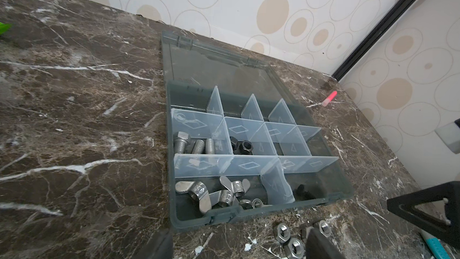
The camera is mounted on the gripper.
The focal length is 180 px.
1. Lateral alignment with the silver nut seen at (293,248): which direction should the gripper move?
Right
2. Which way, up or down in the image, would the grey plastic organizer box seen at (228,97) have to slide to end up at the silver nut?
Down
3. Based on the image, should the gripper go right or left to steer clear of the grey plastic organizer box seen at (228,97)?
Right
